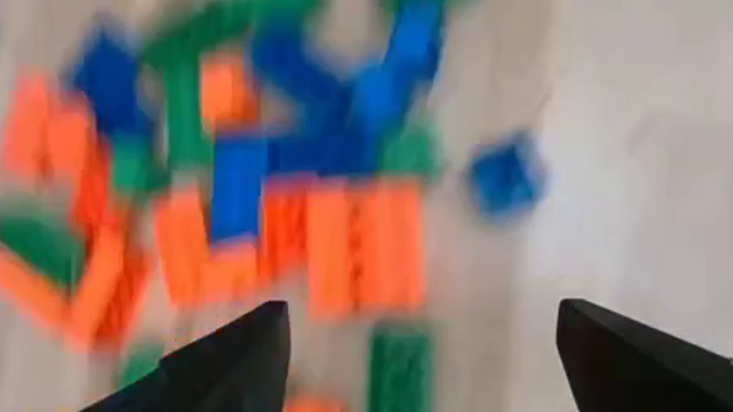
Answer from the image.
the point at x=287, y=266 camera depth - 28.6 cm.
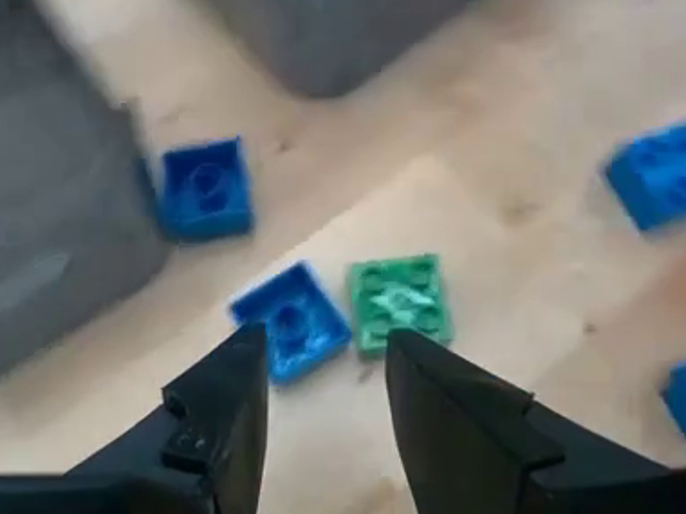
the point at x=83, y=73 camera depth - 25.9 cm.
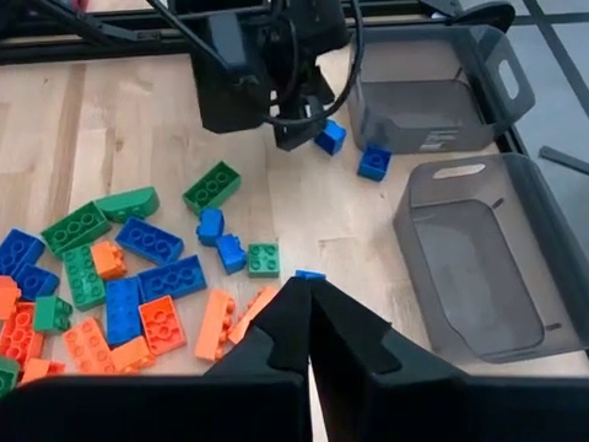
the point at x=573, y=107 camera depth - 176.5 cm.
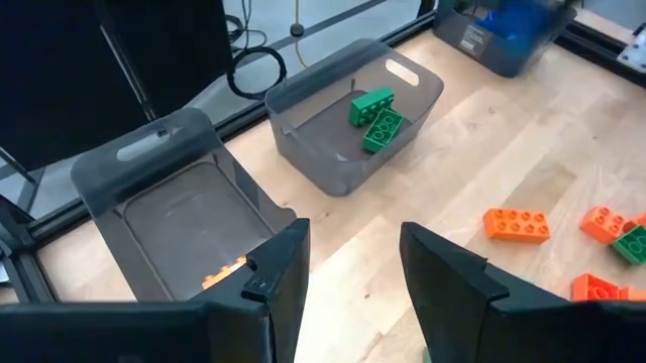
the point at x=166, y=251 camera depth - 35.2 cm.
